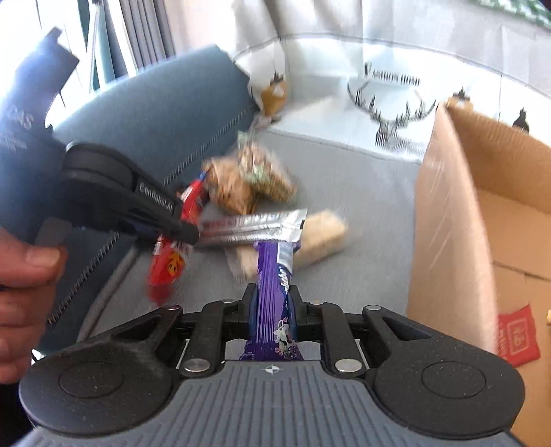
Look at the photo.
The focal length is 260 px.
For this photo, is the spot at pixel (x=262, y=169) or the spot at pixel (x=419, y=325) closer to the camera? Answer in JSON. -> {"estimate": "spot at pixel (x=419, y=325)"}
The spot at pixel (x=376, y=46): less than 20 centimeters from camera? Answer in JSON. -> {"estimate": false}
Quick one: depth of the spot at pixel (x=452, y=100)? (in centimetres) Round it. Answer in JSON. -> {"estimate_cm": 39}
